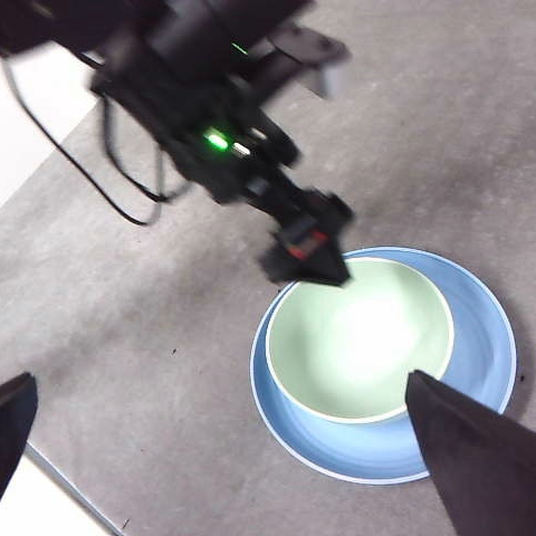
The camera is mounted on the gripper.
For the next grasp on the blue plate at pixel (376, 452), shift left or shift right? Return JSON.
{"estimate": "right"}
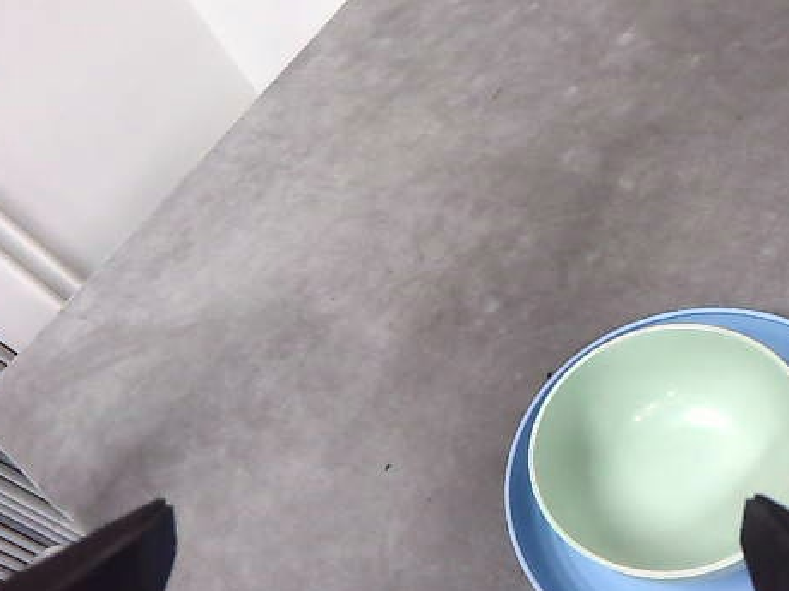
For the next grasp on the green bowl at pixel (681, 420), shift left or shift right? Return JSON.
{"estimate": "right"}
